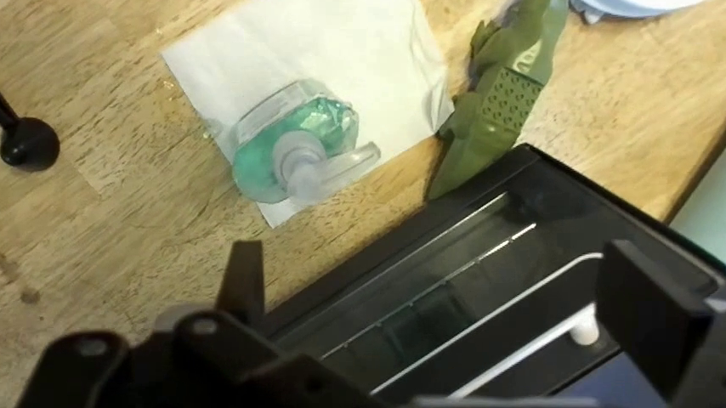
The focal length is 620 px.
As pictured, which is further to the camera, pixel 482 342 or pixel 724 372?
pixel 482 342

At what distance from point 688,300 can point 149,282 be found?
1.269 ft

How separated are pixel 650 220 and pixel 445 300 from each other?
0.399 ft

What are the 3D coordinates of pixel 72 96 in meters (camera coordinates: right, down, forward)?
(-0.192, -0.071, 0.398)

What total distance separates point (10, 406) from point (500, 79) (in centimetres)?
42.4

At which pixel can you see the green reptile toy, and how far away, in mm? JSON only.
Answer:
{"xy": [507, 83], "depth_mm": 399}

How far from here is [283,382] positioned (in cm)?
9.1

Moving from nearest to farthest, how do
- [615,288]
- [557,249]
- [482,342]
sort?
[615,288], [482,342], [557,249]

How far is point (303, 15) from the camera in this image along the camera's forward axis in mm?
408

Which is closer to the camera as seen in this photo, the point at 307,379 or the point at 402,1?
the point at 307,379

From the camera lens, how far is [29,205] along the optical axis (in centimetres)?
41.4

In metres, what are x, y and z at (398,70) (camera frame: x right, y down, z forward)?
(0.024, -0.092, 0.429)

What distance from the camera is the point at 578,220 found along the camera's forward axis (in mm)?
377

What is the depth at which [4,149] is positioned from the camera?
37.4 centimetres

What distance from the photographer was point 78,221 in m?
0.424

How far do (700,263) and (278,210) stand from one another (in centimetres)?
25.8

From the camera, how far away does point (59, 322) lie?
444 millimetres

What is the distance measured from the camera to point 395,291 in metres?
0.412
